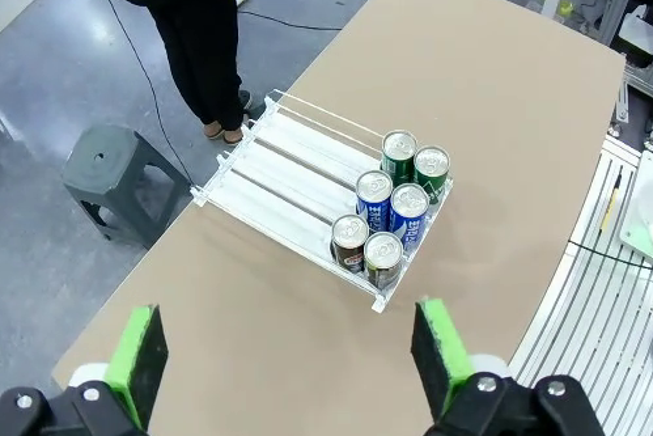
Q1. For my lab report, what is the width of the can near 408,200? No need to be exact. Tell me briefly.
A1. I'd put it at 0.05 m.

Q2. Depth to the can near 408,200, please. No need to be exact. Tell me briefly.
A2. Roughly 0.62 m.

